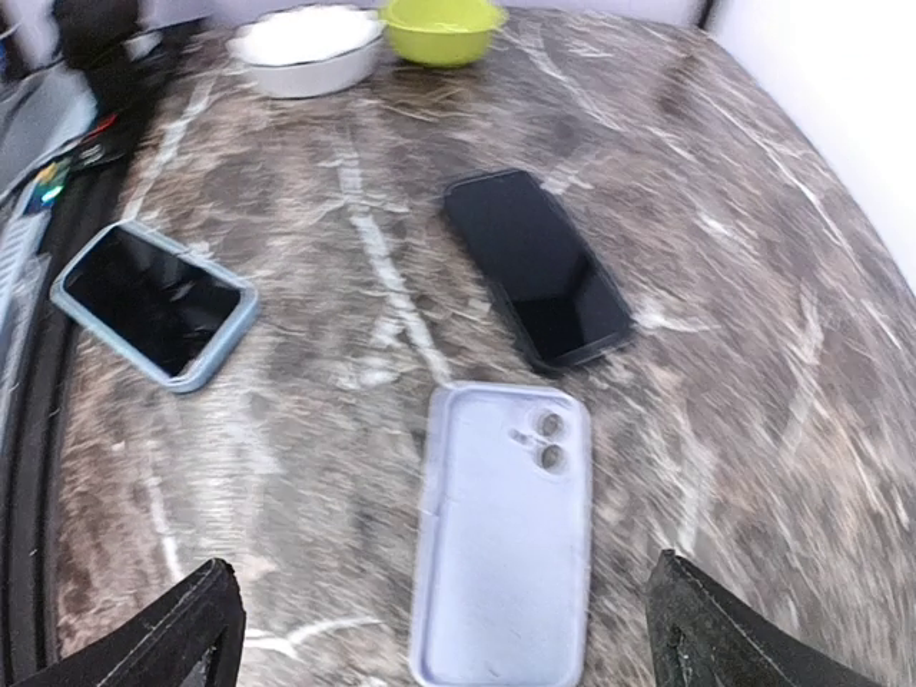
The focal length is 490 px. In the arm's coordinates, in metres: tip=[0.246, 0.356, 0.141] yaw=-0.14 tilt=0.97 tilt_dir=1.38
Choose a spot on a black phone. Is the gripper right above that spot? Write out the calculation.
Black phone: pixel (554, 292)
Where the gripper would land: (424, 598)
Gap right in the picture: about 0.073 m
Gap up in the picture: about 0.166 m
Picture right, in the arm's axes = (cos(yaw), sin(yaw)) = (cos(-0.14), sin(-0.14)) = (0.990, -0.140)
Picture up, in the arm's axes = (-sin(yaw), cos(yaw)) = (0.140, 0.990)
Move = gap right * picture right + gap up * picture up = 0.073 * (0.990, -0.140) + 0.166 * (0.140, 0.990) = (0.096, 0.154) m
New position = tip + move = (0.246, 0.356) + (0.096, 0.154) = (0.342, 0.510) m
Length of the move = sqrt(0.096^2 + 0.154^2) = 0.181 m
Lined up (within 0.02 m)? 0.181 >= 0.02, so no
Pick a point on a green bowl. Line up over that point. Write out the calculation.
Green bowl: pixel (431, 32)
Where the gripper would land: (424, 598)
Gap right in the picture: about -0.007 m
Gap up in the picture: about 0.410 m
Picture right, in the arm's axes = (cos(yaw), sin(yaw)) = (cos(-0.14), sin(-0.14)) = (0.990, -0.140)
Picture up, in the arm's axes = (-sin(yaw), cos(yaw)) = (0.140, 0.990)
Move = gap right * picture right + gap up * picture up = -0.007 * (0.990, -0.140) + 0.410 * (0.140, 0.990) = (0.050, 0.407) m
New position = tip + move = (0.246, 0.356) + (0.050, 0.407) = (0.296, 0.763) m
Length of the move = sqrt(0.050^2 + 0.407^2) = 0.410 m
Lined up to begin with (within 0.02 m)? 0.410 >= 0.02, so no
